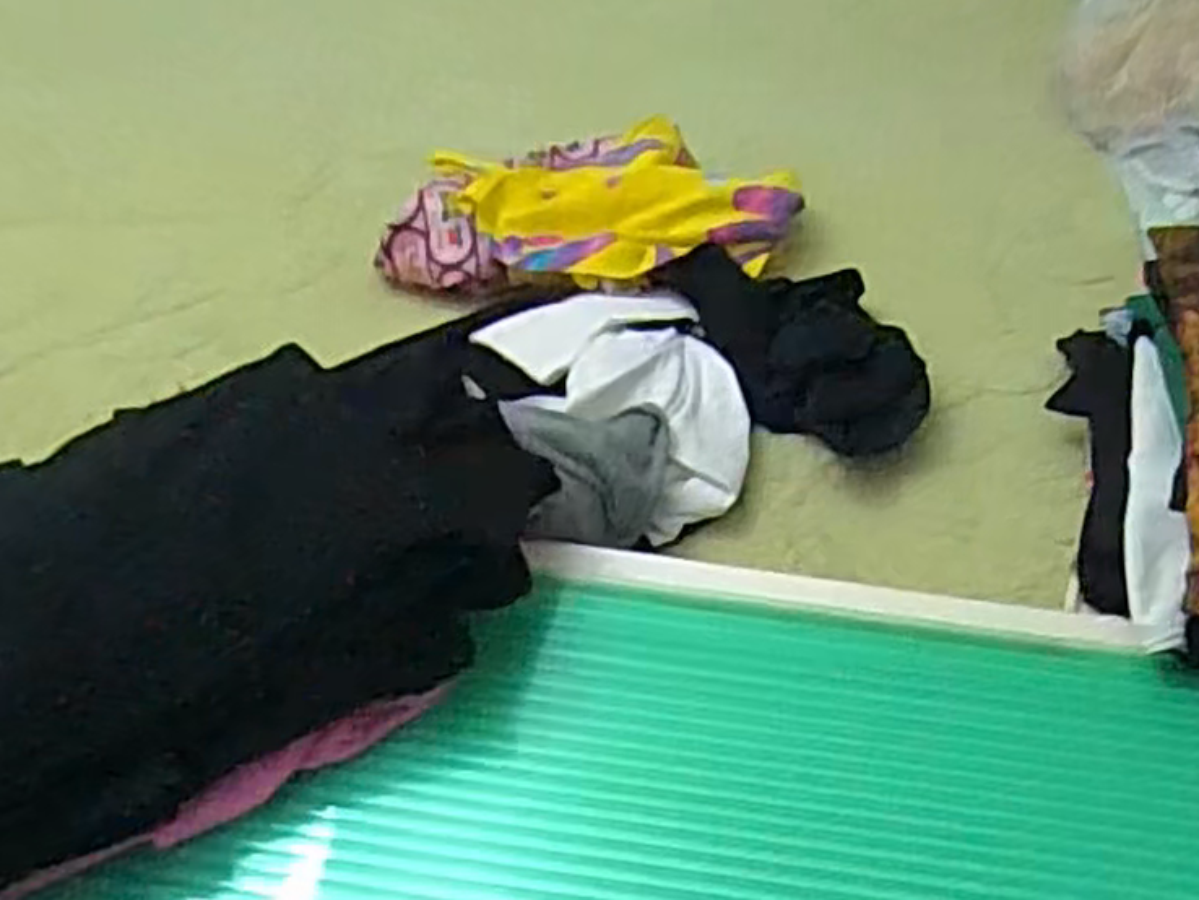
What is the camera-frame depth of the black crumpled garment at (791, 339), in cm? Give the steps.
Opposite edges: (715, 246), (868, 457)
Physical size parallel to the image plane ≈ 19.7 cm
Size in pixels = √((868 − 715)² + (457 − 246)²) = 261 px
Focal length ≈ 1180 px
Distance from the camera = focal length × physical size / size in pixels = 1180 × 19.7 / 261 = 89.1 cm
